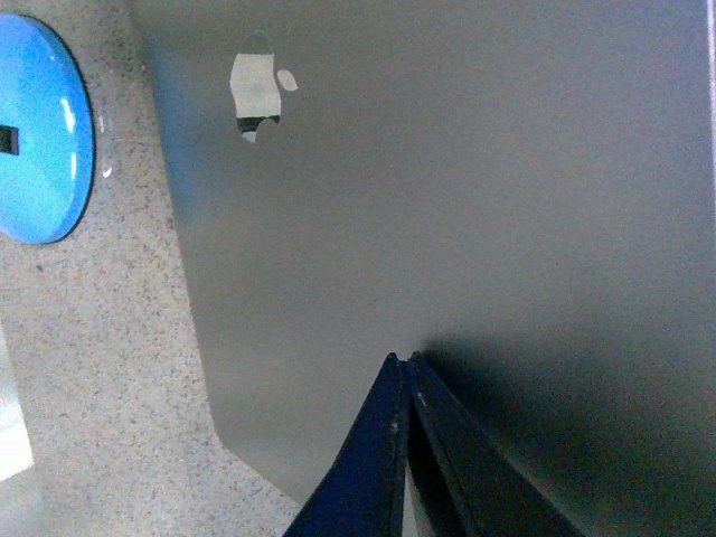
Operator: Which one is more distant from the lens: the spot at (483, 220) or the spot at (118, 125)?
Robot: The spot at (118, 125).
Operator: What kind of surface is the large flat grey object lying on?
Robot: A speckled surface
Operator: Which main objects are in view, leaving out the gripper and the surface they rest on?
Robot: A grey laptop, a round blue object and part of a white object
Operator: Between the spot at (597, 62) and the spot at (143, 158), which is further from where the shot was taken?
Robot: The spot at (143, 158).
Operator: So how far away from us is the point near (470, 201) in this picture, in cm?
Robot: About 8.1 cm.
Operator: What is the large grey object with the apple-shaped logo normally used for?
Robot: It is normally used for computing tasks such as typing, browsing and running programs.
